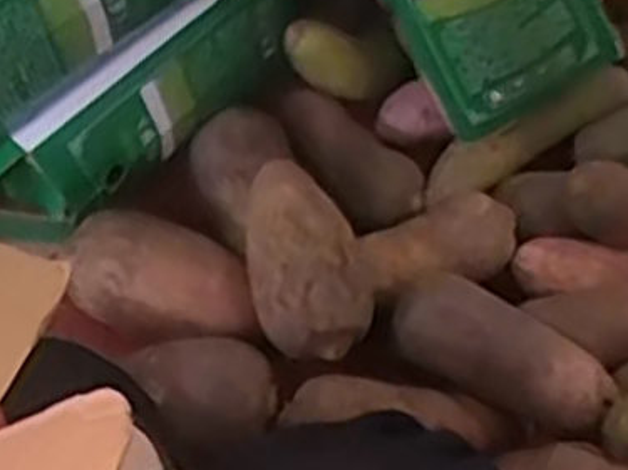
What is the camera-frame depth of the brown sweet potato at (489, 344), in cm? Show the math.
Edge pixels: (397, 299), (604, 408)
True size across the line of sight: about 16.3 cm
Size in pixels = sqrt((604 - 397)^2 + (408 - 299)^2) = 234 px
Focal length: about 1100 px
Distance from the camera = focal length * true size / size in pixels = 1100 * 16.3 / 234 = 76.6 cm
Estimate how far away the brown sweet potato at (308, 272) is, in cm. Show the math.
Edge pixels: (289, 159), (321, 359)
True size across the line of sight: about 14.5 cm
Size in pixels = sqrt((321 - 289)^2 + (359 - 159)^2) = 203 px
Distance from the camera = focal length * true size / size in pixels = 1100 * 14.5 / 203 = 78.6 cm
